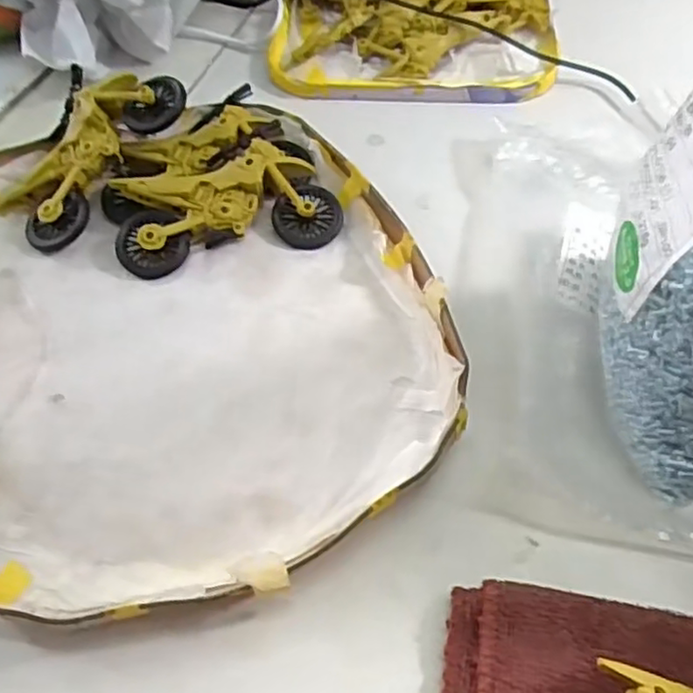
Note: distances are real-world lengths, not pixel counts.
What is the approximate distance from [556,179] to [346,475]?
217 millimetres

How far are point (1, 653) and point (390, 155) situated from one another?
1.077ft

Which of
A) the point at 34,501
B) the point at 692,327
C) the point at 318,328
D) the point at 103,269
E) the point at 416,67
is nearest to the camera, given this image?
the point at 692,327

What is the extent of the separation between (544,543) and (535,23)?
387 millimetres

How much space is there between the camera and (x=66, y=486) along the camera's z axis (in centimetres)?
27.5

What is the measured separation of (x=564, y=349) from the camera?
295 millimetres

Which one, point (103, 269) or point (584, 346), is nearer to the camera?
point (584, 346)

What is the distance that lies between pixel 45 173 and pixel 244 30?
0.225 m

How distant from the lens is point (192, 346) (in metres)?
0.319

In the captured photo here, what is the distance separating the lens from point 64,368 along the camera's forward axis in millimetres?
314

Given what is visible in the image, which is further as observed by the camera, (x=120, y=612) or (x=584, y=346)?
(x=584, y=346)

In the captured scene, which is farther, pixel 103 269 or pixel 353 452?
pixel 103 269

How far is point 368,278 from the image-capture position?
0.350 metres

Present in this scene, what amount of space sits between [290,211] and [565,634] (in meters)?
0.244

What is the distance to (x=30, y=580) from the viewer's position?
9.68 inches

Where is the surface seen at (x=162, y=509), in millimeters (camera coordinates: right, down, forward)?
(-73, 64, 267)

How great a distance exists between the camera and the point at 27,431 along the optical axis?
11.46 inches

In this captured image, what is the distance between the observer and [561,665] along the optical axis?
0.756 feet

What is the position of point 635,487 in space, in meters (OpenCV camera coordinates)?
(0.117, 0.057, 0.272)

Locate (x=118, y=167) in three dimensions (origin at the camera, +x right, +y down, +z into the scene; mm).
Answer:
(-126, -99, 372)

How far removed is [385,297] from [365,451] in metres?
0.091

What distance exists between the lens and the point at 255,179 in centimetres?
36.3

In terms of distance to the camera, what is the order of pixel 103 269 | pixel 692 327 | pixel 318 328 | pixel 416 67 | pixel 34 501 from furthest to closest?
pixel 416 67 → pixel 103 269 → pixel 318 328 → pixel 34 501 → pixel 692 327
